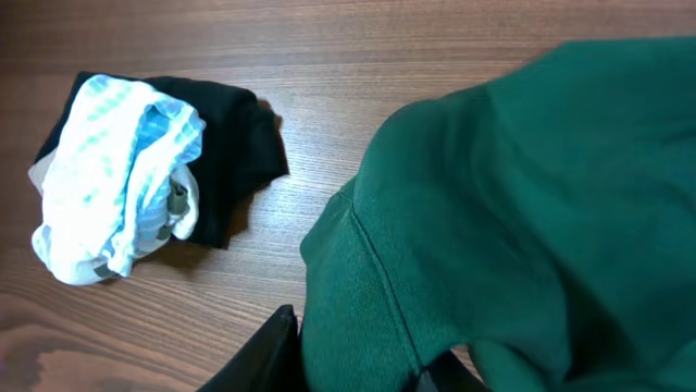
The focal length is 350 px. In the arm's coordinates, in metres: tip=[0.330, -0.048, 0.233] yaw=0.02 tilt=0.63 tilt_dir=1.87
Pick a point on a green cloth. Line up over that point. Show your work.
Green cloth: at (522, 196)
Going straight down, the gripper lands at: (398, 270)
Offset right in the picture ~ 0.109 m
Offset up in the picture ~ 0.066 m
Picture right, in the arm's axes = (cos(yaw), sin(yaw)) = (cos(0.02), sin(0.02)) = (1.000, 0.020)
Picture up, in the arm's axes = (-sin(yaw), cos(yaw)) = (-0.020, 1.000)
Move = offset right * picture right + offset up * picture up = 0.109 * (1.000, 0.020) + 0.066 * (-0.020, 1.000) = (0.108, 0.068) m
Target = tip + move = (0.330, -0.048) + (0.108, 0.068) = (0.438, 0.020) m
Length of the move = sqrt(0.108**2 + 0.068**2) = 0.128 m
Lined up to begin with (within 0.02 m)? 0.128 >= 0.02, so no
